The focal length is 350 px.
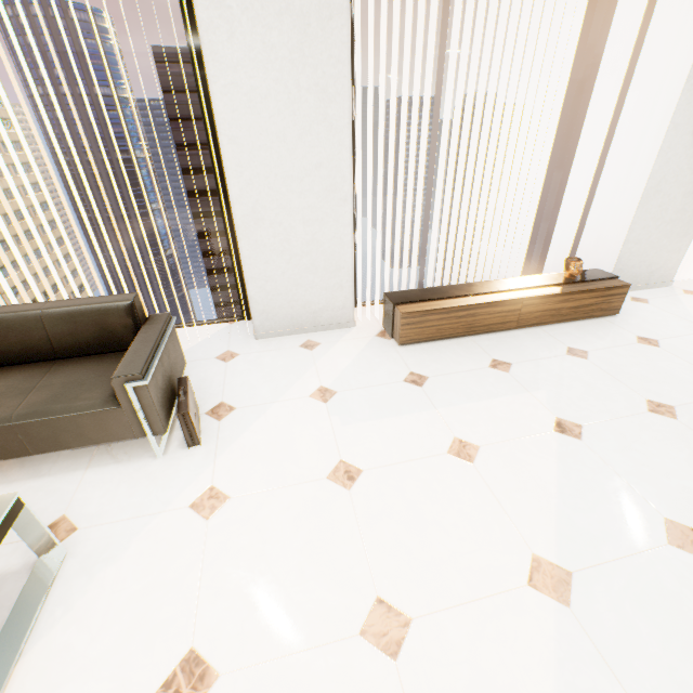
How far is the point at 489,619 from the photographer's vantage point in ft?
4.57

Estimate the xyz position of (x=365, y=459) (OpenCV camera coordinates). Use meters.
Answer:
(0.11, 0.68, 2.10)

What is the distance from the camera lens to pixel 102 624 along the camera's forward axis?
141cm

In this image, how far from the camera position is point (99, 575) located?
61.9 inches

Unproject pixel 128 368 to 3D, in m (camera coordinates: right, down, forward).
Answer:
(-1.19, 0.12, 1.89)

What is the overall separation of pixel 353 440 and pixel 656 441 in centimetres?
189

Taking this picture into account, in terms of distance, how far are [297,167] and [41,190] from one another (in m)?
93.4

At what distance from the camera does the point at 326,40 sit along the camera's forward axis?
237 centimetres

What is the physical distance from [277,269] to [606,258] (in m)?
3.72

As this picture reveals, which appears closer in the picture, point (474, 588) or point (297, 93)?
point (474, 588)

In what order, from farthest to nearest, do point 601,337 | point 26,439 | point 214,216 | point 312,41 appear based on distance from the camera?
1. point 214,216
2. point 601,337
3. point 312,41
4. point 26,439

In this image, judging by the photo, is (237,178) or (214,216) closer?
(237,178)

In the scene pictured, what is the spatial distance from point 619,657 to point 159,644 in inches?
68.6

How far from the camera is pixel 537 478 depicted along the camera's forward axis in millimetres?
1955

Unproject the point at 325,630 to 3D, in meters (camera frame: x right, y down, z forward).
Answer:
(-0.08, 1.13, 1.38)

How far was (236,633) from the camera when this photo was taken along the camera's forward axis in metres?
1.38

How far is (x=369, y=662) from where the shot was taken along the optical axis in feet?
4.24

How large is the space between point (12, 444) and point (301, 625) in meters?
1.82

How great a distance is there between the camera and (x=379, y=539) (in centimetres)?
168

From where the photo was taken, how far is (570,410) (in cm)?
241

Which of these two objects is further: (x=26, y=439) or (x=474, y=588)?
(x=26, y=439)

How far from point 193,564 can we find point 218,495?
0.36 m

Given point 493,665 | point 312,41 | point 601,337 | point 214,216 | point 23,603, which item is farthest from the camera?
point 214,216
